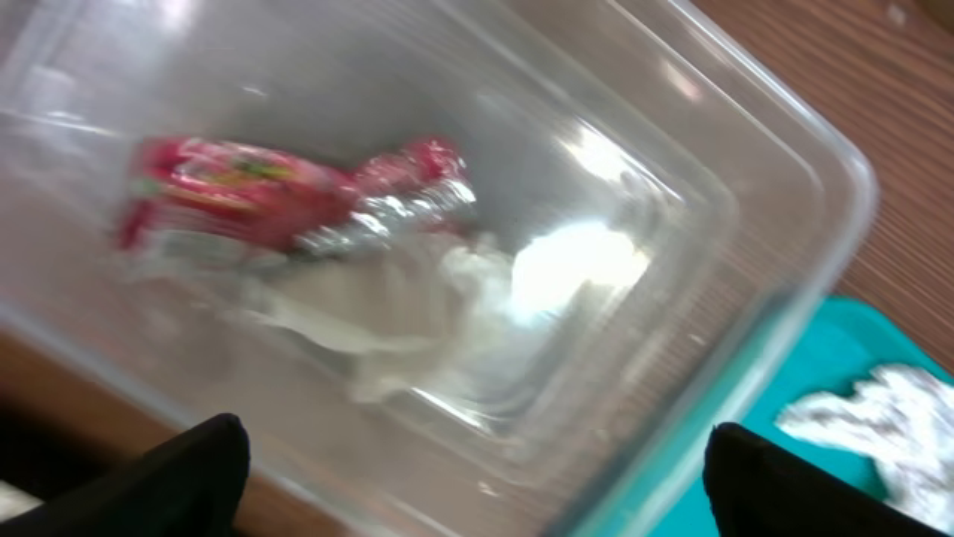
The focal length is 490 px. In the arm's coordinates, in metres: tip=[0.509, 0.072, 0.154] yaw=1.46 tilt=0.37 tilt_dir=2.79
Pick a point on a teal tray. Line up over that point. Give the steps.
Teal tray: pixel (853, 342)
Where the gripper would land: (450, 315)
Offset right in the image ≈ 0.222 m
Offset up in the image ≈ -0.020 m
Image right, in the arm's axes = (cos(yaw), sin(yaw)) = (cos(1.46), sin(1.46)) = (0.111, 0.994)
Image up, in the arm's axes = (-sin(yaw), cos(yaw)) = (-0.994, 0.111)
Move = offset right × image right + offset up × image up = 0.222 × (0.111, 0.994) + (-0.020) × (-0.994, 0.111) = (0.045, 0.218) m
Goal = tip + move = (0.509, 0.072) + (0.045, 0.218) = (0.554, 0.290) m
Length of the move = √(0.045² + 0.218²) = 0.223 m
Lined up before the move (within 0.02 m)? 0.223 ≥ 0.02, so no
